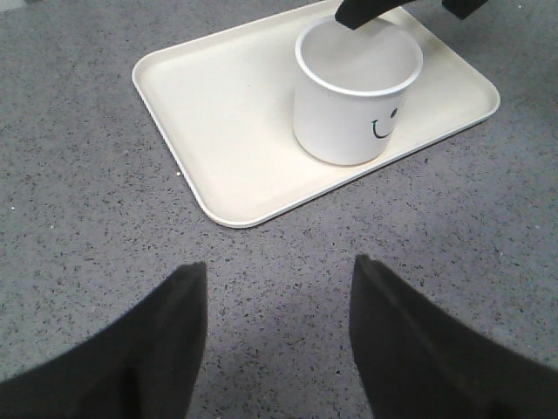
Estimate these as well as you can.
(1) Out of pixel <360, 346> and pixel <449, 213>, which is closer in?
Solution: pixel <360, 346>
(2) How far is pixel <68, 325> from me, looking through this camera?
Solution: 284 millimetres
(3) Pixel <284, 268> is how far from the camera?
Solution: 312 millimetres
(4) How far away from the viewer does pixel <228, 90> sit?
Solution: 415 millimetres
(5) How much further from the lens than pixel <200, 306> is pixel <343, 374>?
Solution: 165 millimetres
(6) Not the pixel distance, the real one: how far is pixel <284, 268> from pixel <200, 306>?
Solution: 207 millimetres
